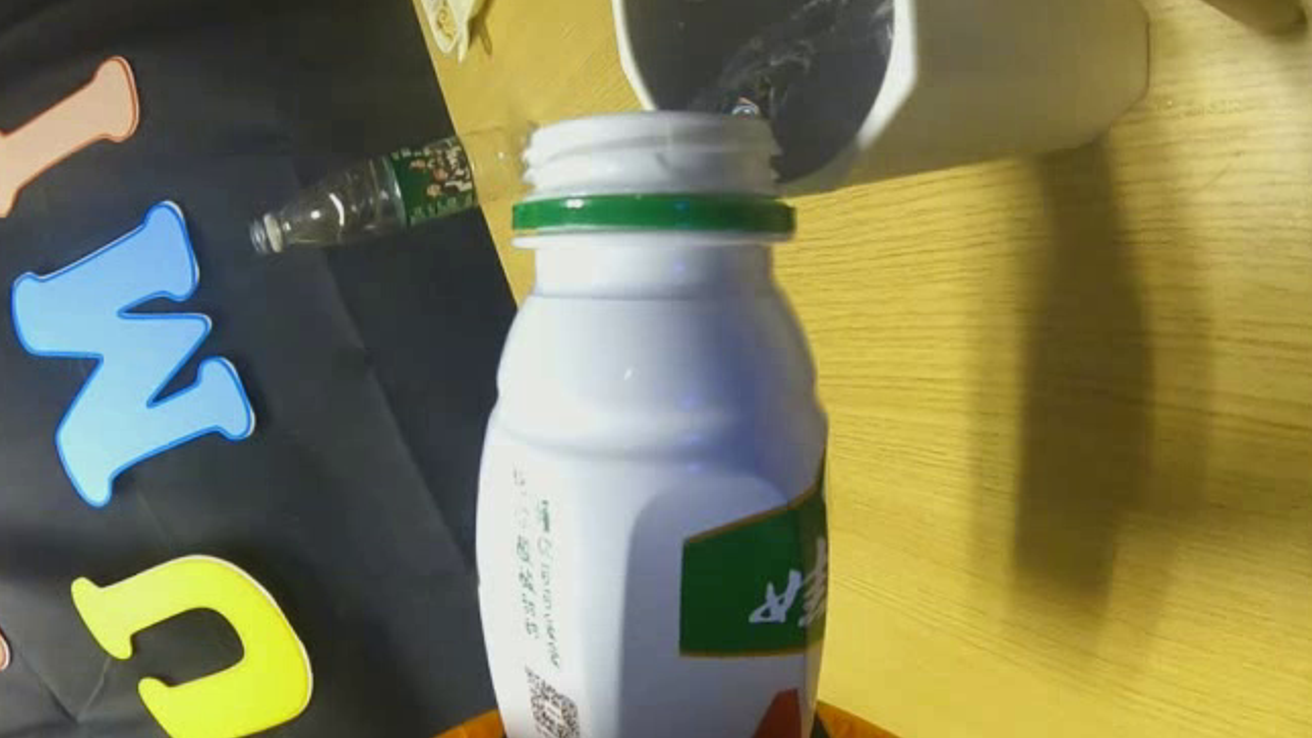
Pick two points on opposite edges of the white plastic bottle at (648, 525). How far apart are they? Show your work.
Physical size ≈ 5.1 cm
Edge pixels: (476, 525), (824, 525)
Size in pixels = 824 − 476 = 348 px
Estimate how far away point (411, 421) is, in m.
0.73
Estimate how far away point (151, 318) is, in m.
0.61
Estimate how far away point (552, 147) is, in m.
0.08
